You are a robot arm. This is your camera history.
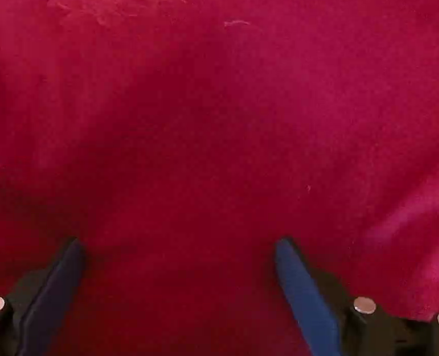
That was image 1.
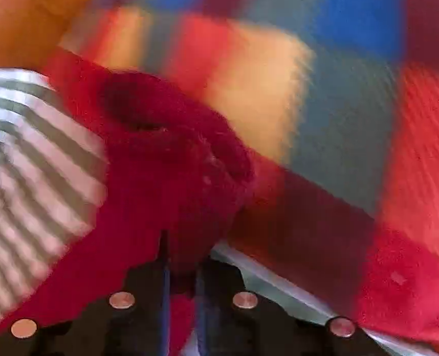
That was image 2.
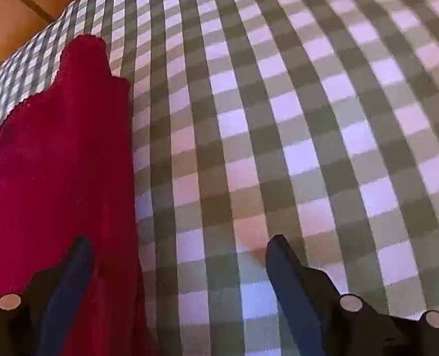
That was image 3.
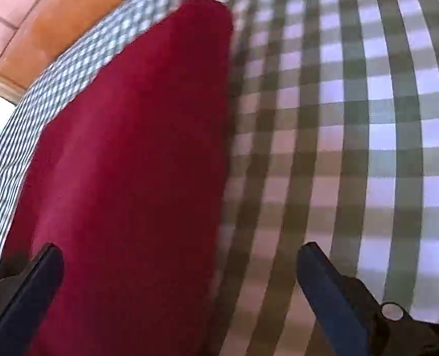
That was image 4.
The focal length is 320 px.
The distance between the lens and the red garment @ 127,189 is 15.7 cm.
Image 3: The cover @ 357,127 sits 12.8 cm from the camera.
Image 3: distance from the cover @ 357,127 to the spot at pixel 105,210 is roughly 12.6 cm
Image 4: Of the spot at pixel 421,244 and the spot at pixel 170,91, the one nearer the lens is the spot at pixel 421,244.
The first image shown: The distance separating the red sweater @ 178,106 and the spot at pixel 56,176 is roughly 5.9 cm.
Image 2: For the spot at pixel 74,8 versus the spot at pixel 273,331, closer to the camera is the spot at pixel 273,331.
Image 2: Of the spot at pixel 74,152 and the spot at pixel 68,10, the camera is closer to the spot at pixel 74,152.
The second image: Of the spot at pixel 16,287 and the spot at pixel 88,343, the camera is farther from the spot at pixel 16,287.
